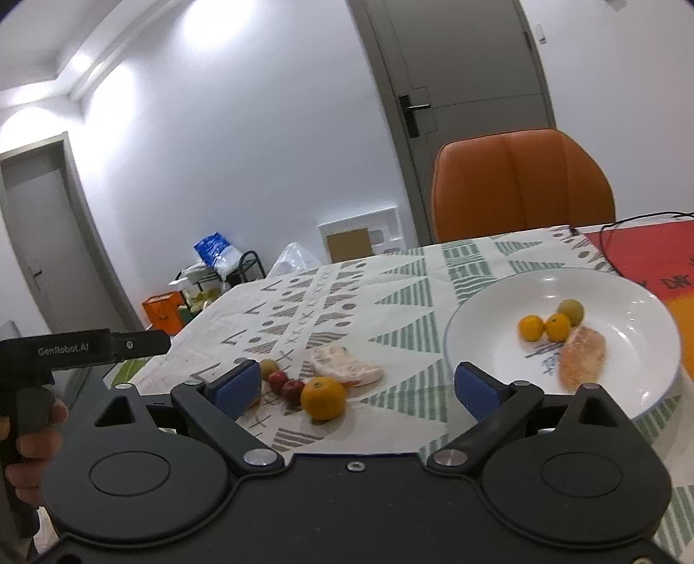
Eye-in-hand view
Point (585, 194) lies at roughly 24 inches from the camera.
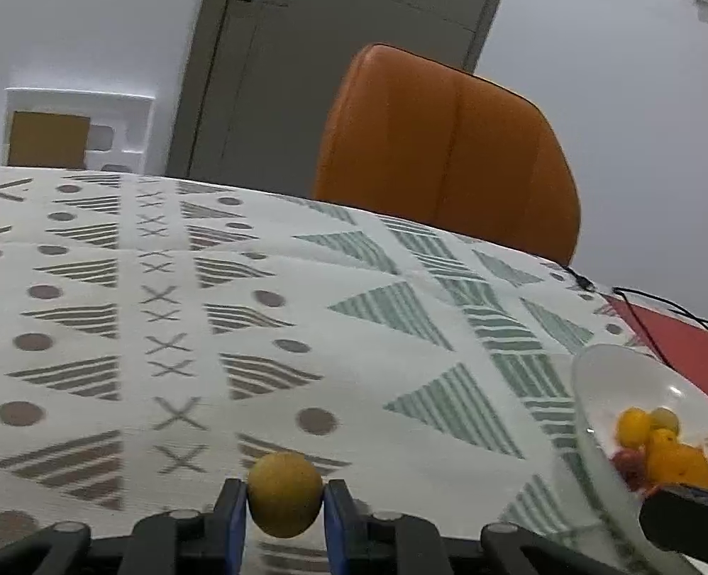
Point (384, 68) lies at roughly 26 inches from the camera.
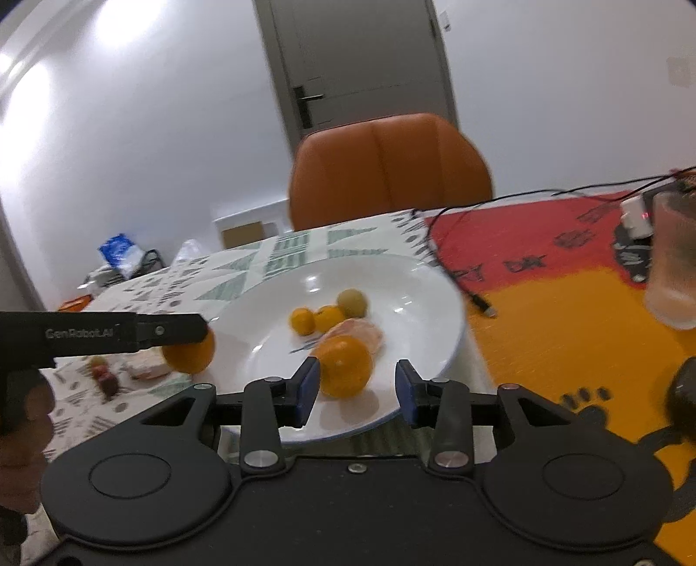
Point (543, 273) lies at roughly 12 inches from the camera.
